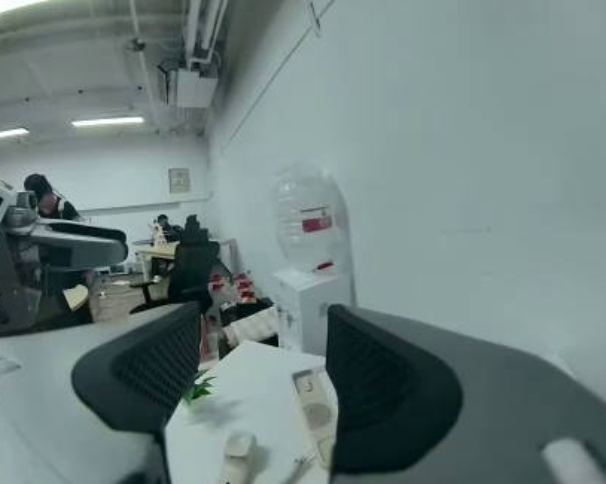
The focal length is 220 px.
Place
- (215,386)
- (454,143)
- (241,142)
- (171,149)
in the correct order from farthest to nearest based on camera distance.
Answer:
(171,149) > (241,142) > (454,143) > (215,386)

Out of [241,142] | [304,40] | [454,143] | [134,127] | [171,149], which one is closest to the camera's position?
[454,143]

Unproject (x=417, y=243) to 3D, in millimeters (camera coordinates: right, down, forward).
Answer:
(390, 14, 756)

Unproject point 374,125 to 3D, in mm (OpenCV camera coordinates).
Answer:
(287, -429, 784)

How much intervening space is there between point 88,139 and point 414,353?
5749 millimetres

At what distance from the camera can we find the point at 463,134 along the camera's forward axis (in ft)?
1.74

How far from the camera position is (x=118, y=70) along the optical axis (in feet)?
6.31

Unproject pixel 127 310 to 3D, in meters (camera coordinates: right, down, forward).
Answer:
(-2.221, 1.006, 2.419)

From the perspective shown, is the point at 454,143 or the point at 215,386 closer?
the point at 215,386

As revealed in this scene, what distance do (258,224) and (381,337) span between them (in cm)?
213.2

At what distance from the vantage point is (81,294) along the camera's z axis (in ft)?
3.40

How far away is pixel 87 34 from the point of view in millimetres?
1121

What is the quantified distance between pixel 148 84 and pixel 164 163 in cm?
228.8

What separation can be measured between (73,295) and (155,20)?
2801mm

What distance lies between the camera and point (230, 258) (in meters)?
3.20

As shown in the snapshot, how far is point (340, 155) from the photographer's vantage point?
98.9 centimetres

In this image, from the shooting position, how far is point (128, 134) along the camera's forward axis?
11.464ft

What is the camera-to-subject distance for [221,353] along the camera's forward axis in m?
1.33

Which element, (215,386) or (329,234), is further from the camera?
(329,234)

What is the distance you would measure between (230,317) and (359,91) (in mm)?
1490

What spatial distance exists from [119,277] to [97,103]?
3400mm

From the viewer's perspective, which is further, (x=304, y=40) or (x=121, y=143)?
(x=121, y=143)

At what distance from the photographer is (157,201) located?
13.371 ft
